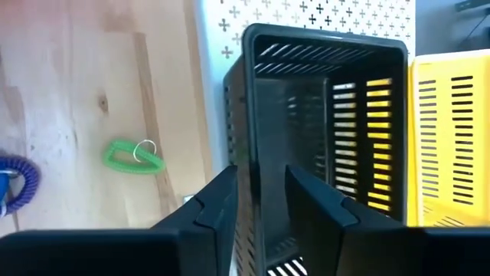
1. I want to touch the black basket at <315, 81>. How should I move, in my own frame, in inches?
1.7 inches right; 1.1 inches up; 3.7 inches forward
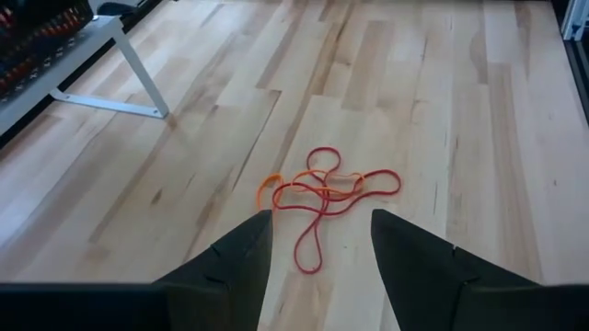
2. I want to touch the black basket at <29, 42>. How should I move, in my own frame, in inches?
9.6 inches left; 2.8 inches up; 7.1 inches forward
